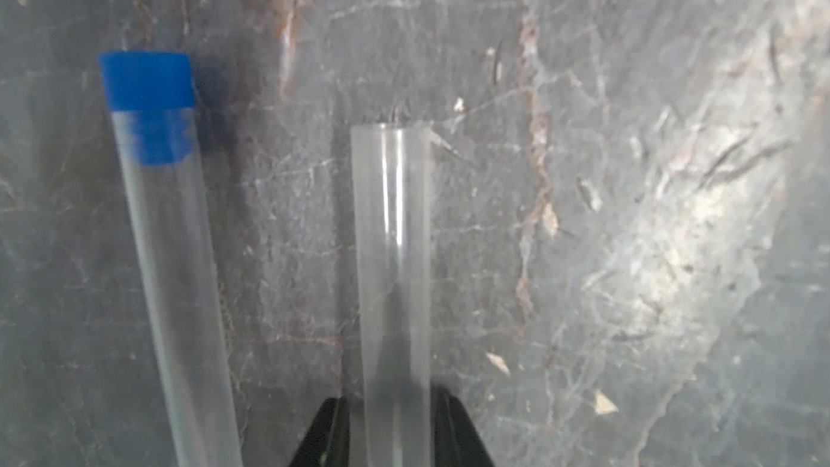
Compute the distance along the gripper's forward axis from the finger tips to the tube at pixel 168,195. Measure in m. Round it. 0.02 m
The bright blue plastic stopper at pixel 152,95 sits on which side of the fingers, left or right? left
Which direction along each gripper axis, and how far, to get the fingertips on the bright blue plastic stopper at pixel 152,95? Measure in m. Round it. left 0.05 m / up 0.07 m / forward 0.02 m
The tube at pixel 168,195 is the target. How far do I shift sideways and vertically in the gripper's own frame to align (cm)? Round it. left 5 cm / up 5 cm
